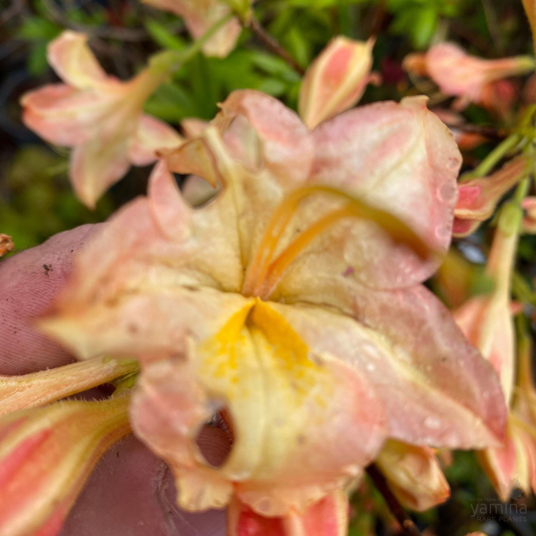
the flower petal at 264,414 depth (from camera) ... 0.082 metres
depth reading for the yellow stamen filament at 282,216 ... 0.093 metres
the rhododendron flower at 502,356 → the yellow stamen filament at 282,216 length ... 0.068 metres
